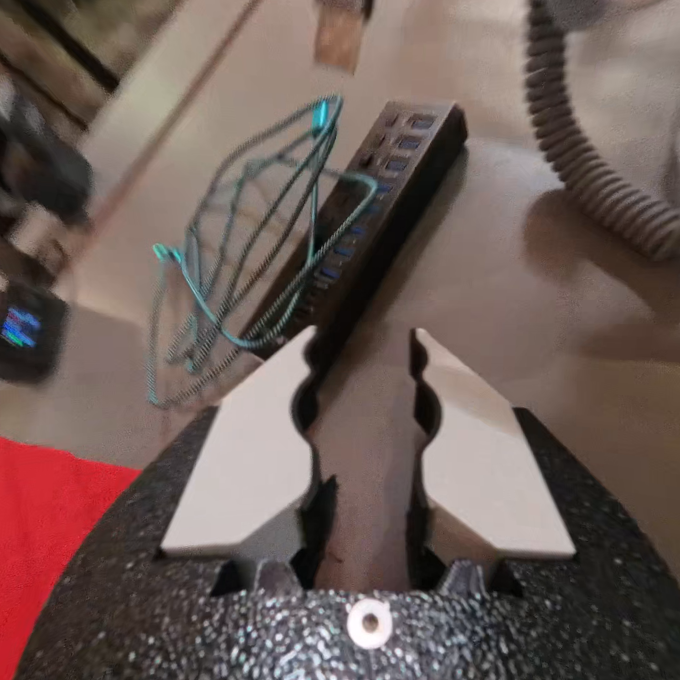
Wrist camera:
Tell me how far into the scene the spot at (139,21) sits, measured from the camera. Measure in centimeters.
310.9 centimeters

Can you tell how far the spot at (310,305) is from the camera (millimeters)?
190 millimeters

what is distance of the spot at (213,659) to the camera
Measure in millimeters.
44 millimeters

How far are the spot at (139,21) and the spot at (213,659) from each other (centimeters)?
416.4 centimeters

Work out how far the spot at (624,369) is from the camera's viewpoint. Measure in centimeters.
13.3 centimeters

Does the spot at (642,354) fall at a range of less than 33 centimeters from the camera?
Yes

